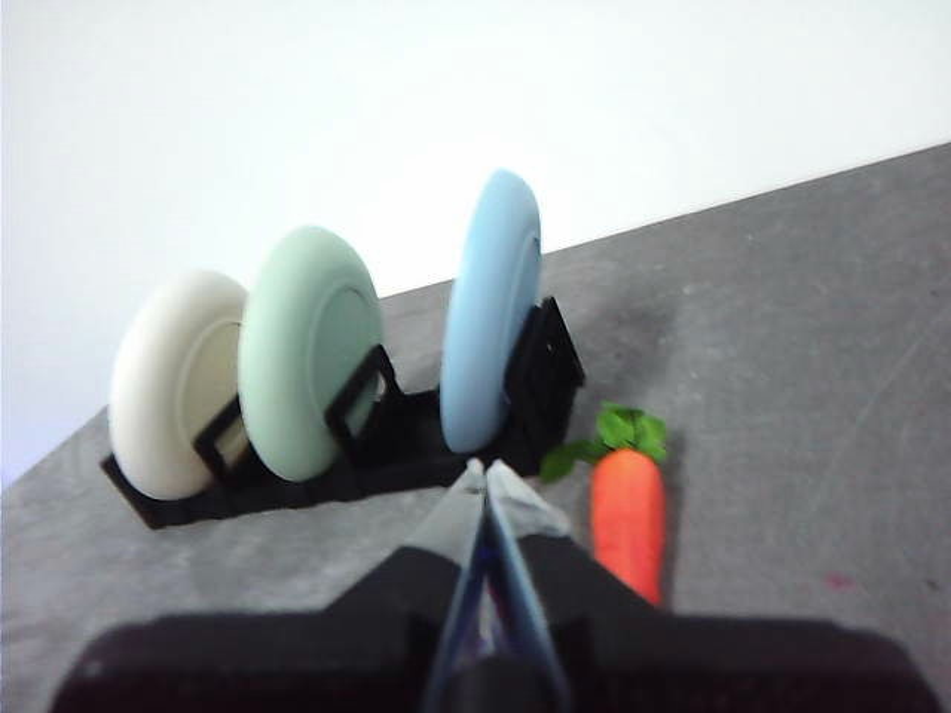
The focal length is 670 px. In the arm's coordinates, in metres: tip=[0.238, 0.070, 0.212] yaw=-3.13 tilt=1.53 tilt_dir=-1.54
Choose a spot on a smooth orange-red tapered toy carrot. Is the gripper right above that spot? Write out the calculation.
Smooth orange-red tapered toy carrot: at (626, 479)
Where the gripper would land: below the image
Error right in the image ≈ 0.029 m
Error up in the image ≈ 0.199 m
Image right, in the arm's axes = (cos(yaw), sin(yaw)) = (cos(-3.13), sin(-3.13)) = (-1.000, -0.012)
Image up, in the arm's axes = (-sin(yaw), cos(yaw)) = (0.012, -1.000)
Move = error right × image right + error up × image up = 0.029 × (-1.000, -0.012) + 0.199 × (0.012, -1.000) = (-0.027, -0.199) m
Target = tip + move = (0.238, 0.070) + (-0.027, -0.199) = (0.211, -0.129) m
Distance to move = √((-0.027)² + (-0.199)²) = 0.201 m
Lined up (within 0.02 m)? 0.201 ≥ 0.02, so no
